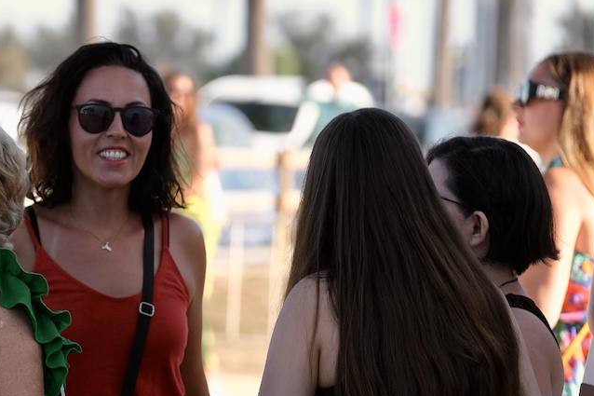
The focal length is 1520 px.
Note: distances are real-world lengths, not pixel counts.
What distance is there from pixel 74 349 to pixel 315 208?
571 millimetres

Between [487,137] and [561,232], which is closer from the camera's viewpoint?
[487,137]

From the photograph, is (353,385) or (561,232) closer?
(353,385)

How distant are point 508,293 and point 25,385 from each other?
3.84ft

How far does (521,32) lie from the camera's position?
37.1 m

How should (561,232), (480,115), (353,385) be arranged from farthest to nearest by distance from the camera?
(480,115), (561,232), (353,385)

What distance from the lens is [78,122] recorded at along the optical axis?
389 cm

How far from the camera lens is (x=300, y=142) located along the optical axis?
23.1m

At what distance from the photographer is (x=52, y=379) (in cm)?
299

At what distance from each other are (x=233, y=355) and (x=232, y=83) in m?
13.4

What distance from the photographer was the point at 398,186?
114 inches

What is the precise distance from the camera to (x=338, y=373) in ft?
9.25

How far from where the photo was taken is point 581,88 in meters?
5.41

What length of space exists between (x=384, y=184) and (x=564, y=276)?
2.11 m

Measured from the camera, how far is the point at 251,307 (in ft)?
54.6

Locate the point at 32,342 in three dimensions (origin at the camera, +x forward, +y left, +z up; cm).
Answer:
(294, 52, -28)

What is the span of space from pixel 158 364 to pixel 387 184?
3.61 ft

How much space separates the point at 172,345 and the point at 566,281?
1682 mm

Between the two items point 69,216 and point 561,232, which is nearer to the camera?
point 69,216

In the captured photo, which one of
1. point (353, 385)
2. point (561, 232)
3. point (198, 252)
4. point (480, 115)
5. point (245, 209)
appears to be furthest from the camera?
point (245, 209)

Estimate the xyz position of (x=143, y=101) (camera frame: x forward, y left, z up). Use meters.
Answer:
(3.93, 0.40, 0.25)

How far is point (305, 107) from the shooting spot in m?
24.3

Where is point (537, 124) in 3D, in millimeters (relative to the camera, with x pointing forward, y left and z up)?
(5509, -855, 260)
